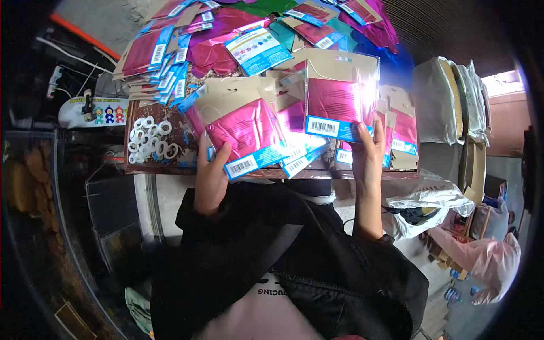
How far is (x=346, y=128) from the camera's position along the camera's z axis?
25.8 centimetres

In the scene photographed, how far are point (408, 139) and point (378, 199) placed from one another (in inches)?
9.57

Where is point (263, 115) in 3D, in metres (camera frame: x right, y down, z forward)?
(-0.007, -0.087, 0.275)

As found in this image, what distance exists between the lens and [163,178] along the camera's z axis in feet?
3.680

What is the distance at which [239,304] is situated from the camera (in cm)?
15.4

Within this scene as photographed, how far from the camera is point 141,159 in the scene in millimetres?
386

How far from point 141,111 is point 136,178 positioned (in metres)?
0.786

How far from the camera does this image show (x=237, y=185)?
0.531 meters

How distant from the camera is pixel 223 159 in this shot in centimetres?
27.6

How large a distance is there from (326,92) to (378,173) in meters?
0.161

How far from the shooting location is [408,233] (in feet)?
1.742

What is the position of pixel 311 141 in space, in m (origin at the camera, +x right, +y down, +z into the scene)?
(0.090, -0.058, 0.351)

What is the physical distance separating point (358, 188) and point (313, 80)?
0.209 meters

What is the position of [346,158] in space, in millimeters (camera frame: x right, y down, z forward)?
(185, -25, 387)

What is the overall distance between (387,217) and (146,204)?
1454 millimetres

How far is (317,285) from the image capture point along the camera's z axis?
16.1 centimetres

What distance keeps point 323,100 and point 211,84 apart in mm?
187

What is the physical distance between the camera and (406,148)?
1.215 ft
